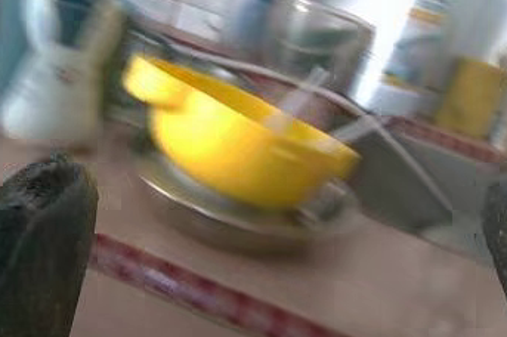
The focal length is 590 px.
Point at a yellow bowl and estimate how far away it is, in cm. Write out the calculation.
Pixel: (207, 126)
Edges: (124, 83), (317, 187)
Apparent size = sqrt((317 - 124)^2 + (187 - 83)^2) = 219 px
Actual size ≈ 11.9 cm
Depth = focal length * actual size / apparent size = 590 * 11.9 / 219 = 32.1 cm
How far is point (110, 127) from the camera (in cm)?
42.4
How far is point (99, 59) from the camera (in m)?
0.341
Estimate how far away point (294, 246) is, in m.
0.330
